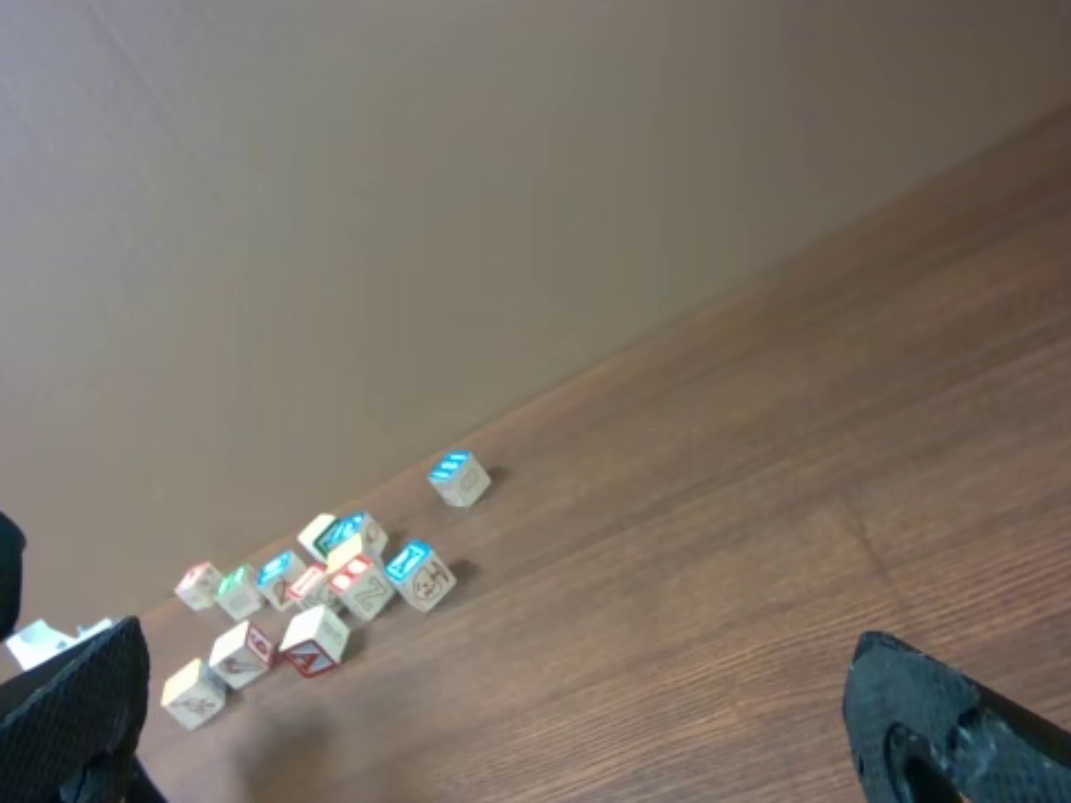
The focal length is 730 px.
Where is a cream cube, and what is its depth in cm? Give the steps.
Location: (244, 654)
Opposite edges: (217, 673), (263, 638)
Apparent size = √((263 - 217)² + (673 - 638)²) = 58 px
True size ≈ 4.0 cm
Distance from the camera = focal length · true size / apparent size = 730 · 4.0 / 58 = 50.3 cm
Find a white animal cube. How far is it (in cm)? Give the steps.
Location: (195, 692)
Opposite edges: (174, 717), (212, 674)
Apparent size = √((212 - 174)² + (717 - 674)²) = 57 px
True size ≈ 3.9 cm
Distance from the camera = focal length · true size / apparent size = 730 · 3.9 / 57 = 49.9 cm
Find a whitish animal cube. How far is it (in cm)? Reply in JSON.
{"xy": [456, 478], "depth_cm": 54.5}
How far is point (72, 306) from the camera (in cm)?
61.8
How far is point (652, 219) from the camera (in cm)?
57.8
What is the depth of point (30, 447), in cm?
68.1
